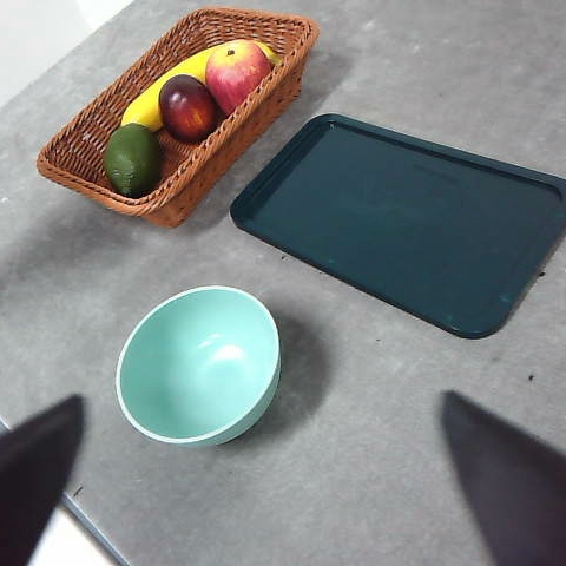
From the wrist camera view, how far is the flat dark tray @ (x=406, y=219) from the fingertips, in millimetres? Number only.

361

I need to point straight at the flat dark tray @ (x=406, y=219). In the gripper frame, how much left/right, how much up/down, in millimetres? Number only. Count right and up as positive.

[122, -43]

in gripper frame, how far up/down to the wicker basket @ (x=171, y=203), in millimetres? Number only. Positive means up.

-39

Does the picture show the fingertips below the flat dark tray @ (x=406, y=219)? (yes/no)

yes

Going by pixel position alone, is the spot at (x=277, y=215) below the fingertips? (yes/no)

no

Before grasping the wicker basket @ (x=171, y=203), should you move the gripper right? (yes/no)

no

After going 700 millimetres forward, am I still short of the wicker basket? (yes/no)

no

